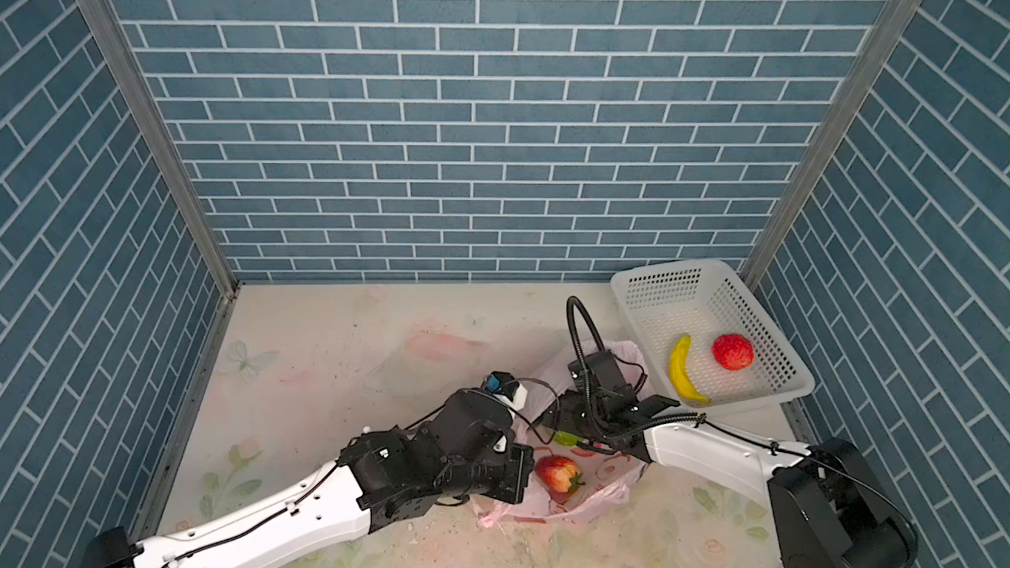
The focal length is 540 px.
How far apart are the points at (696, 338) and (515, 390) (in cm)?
63.9
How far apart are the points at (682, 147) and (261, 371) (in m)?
0.921
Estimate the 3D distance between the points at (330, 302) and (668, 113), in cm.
78.3
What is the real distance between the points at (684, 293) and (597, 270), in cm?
19.6
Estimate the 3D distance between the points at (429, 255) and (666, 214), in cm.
51.5
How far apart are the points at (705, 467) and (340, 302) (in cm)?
86.4
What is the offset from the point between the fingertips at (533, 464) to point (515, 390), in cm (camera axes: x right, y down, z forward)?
-2.8, -10.3, -5.3
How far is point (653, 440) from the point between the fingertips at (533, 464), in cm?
16.1
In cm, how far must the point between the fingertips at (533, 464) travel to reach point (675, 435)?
19.1
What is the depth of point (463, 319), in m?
1.181
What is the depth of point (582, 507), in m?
0.731
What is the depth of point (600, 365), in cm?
72.8
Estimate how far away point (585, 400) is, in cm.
73.1
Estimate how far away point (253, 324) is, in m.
1.179
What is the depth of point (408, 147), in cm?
101.6
